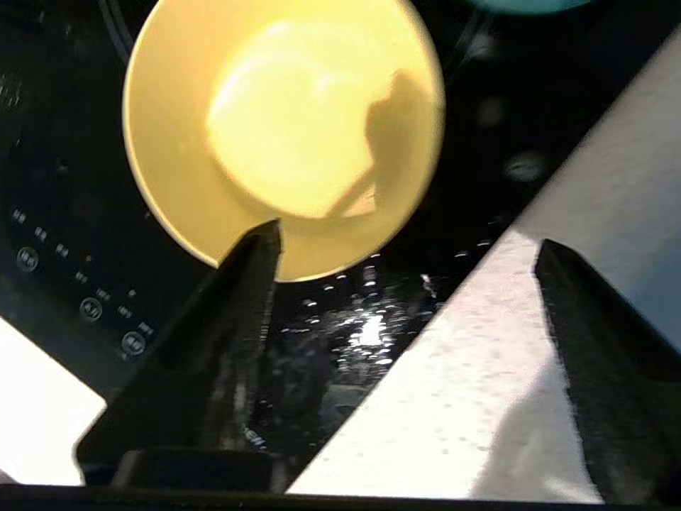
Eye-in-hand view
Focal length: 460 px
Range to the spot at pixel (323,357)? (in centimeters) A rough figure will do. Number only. 23
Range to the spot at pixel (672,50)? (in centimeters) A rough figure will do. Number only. 17
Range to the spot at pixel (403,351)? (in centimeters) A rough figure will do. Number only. 22
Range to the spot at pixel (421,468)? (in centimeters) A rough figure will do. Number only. 22
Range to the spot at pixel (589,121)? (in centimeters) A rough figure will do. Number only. 18
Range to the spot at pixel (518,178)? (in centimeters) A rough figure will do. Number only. 19
